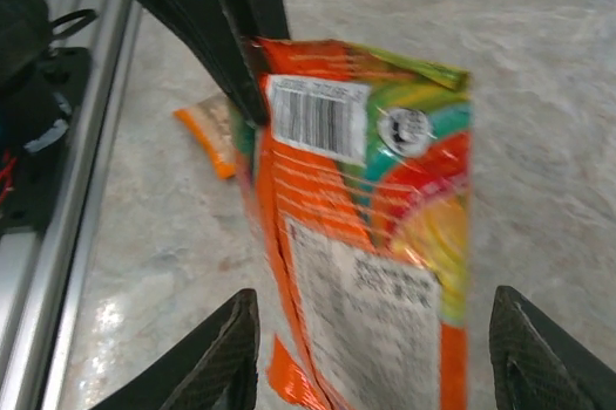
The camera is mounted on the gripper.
| measured depth of the orange-yellow packet at (207,117) | 15.9 inches |
| measured depth of the orange-edged snack packet at (353,178) | 4.1 inches |
| gripper-frame in-plane TCP move to the orange-edged snack packet at (353,178) | 0.2 inches to the left; 0.8 inches up |
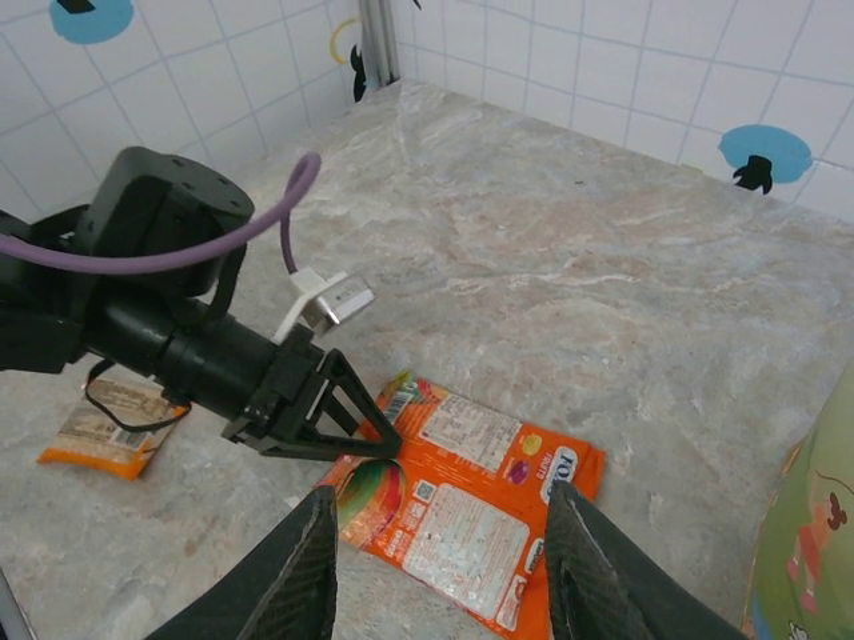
| measured depth of the orange-yellow packet at (451,512) | 12.8 inches |
| gripper-frame in-plane TCP move to the orange-yellow packet at (451,512) | 0.3 inches to the right; 7.0 inches down |
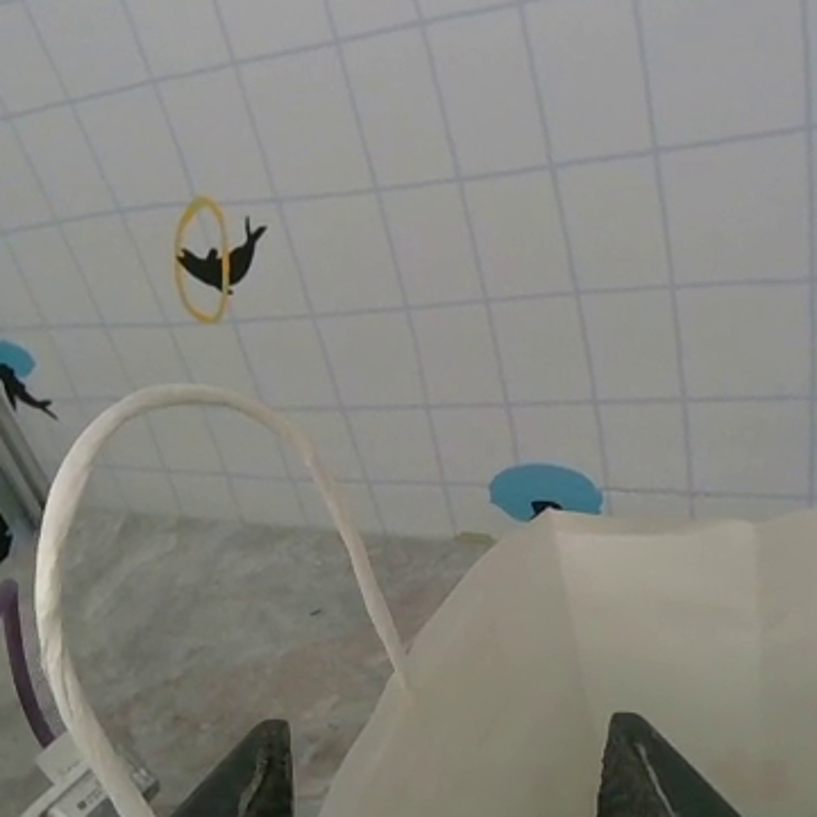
| measured depth of the thin white loop handle at (91,743) | 5.2 inches |
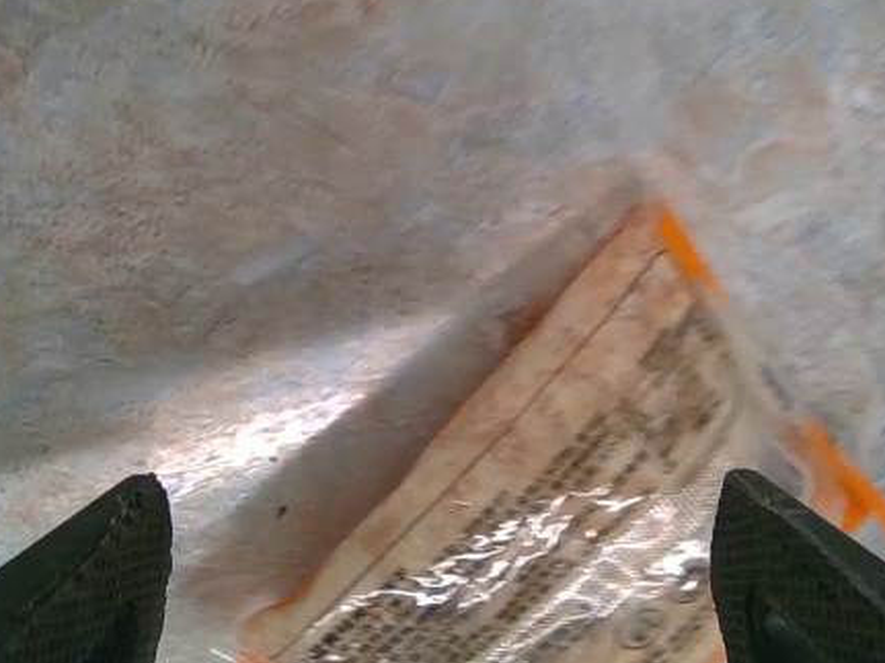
| measured depth of the packet | 4.5 inches |
